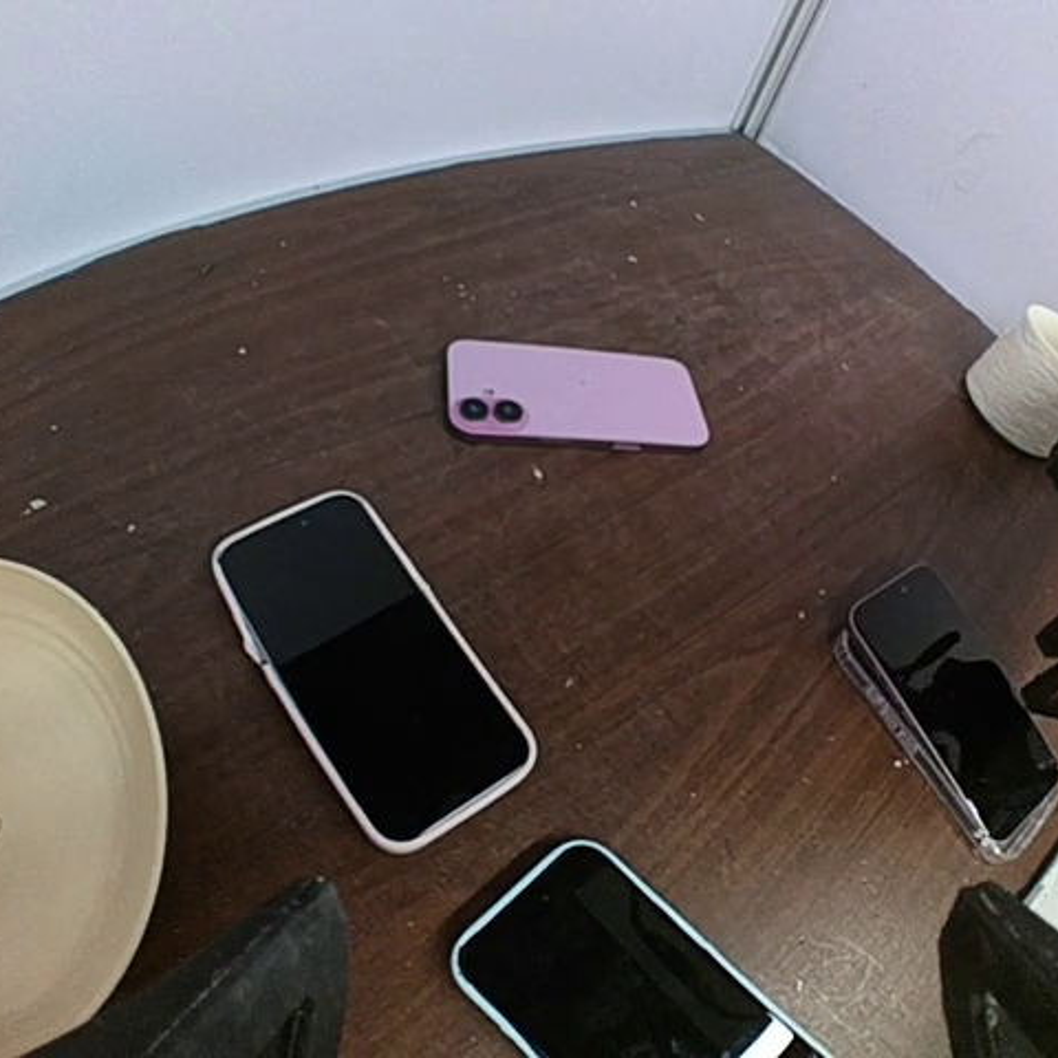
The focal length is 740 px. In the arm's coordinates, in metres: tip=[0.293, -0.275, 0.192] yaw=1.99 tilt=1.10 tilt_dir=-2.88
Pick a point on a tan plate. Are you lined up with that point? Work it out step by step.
Tan plate: pixel (38, 865)
Spot straight below the gripper: (498, 992)
Error right in the picture ~ -0.175 m
Error up in the picture ~ 0.010 m
Picture right, in the arm's axes = (cos(yaw), sin(yaw)) = (cos(1.99), sin(1.99)) = (-0.407, 0.913)
Picture up, in the arm's axes = (-sin(yaw), cos(yaw)) = (-0.913, -0.407)
Move = error right * picture right + error up * picture up = -0.175 * (-0.407, 0.913) + 0.010 * (-0.913, -0.407) = (0.062, -0.164) m
Target = tip + move = (0.293, -0.275) + (0.062, -0.164) = (0.355, -0.439) m
Distance to move = sqrt(0.062**2 + (-0.164)**2) = 0.175 m
Lined up (within 0.02 m)? 0.175 >= 0.02, so no
